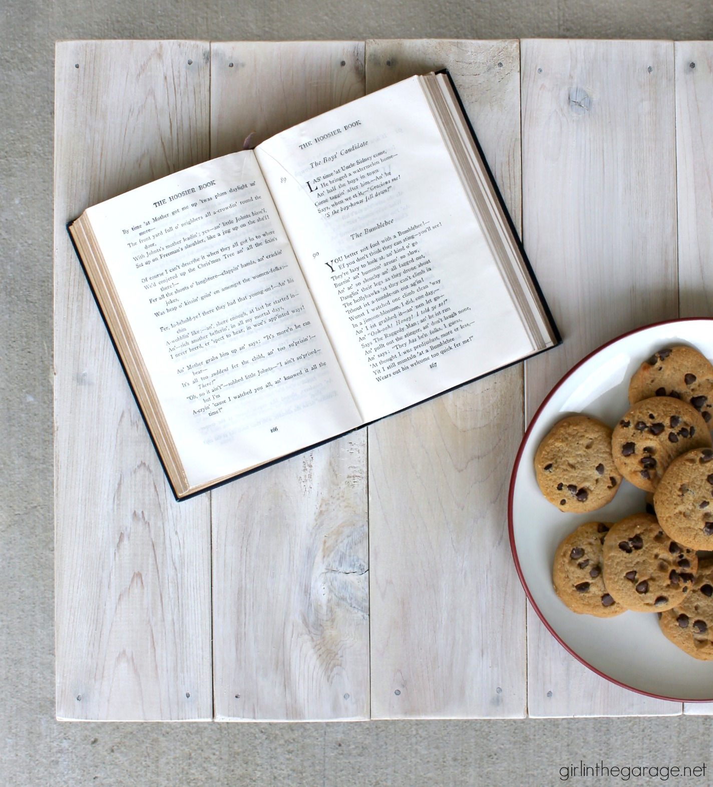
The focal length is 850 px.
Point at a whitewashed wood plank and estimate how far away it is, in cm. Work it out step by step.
Pixel: (597, 257)
Endpoints: (573, 715), (606, 45)
Size in pixels = √((606 - 573)² + (715 - 45)²) = 671 px
True size ≈ 44.8 cm
Depth = focal length · true size / size in pixels = 850 · 44.8 / 671 = 56.8 cm
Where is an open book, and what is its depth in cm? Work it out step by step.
Pixel: (310, 282)
Endpoints: (121, 360), (503, 207)
Size in pixels = √((503 - 121)² + (360 - 207)²) = 412 px
True size ≈ 26.6 cm
Depth = focal length · true size / size in pixels = 850 · 26.6 / 412 = 54.9 cm
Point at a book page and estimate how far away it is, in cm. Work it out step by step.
Pixel: (393, 250)
Endpoints: (334, 110), (449, 386)
Size in pixels = √((449 - 334)² + (386 - 110)²) = 299 px
True size ≈ 19.4 cm
Depth = focal length · true size / size in pixels = 850 · 19.4 / 299 = 55.2 cm
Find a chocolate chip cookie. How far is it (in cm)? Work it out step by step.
Pixel: (646, 565)
Endpoints: (613, 525), (678, 604)
Size in pixels = √((678 - 613)² + (604 - 525)²) = 102 px
True size ≈ 6.3 cm
Depth = focal length · true size / size in pixels = 850 · 6.3 / 102 = 52.5 cm
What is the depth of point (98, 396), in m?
0.56
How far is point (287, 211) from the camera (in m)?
0.55
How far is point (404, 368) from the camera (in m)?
0.55
